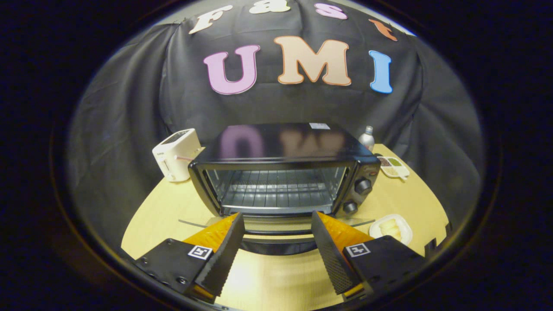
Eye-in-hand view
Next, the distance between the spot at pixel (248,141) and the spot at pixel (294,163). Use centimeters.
11.8

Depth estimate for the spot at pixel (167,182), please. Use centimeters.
43.0

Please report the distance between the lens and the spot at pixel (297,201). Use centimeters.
34.1

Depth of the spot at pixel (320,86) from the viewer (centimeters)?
55.0

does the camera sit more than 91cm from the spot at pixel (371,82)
nope

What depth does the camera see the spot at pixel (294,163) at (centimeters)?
20.7

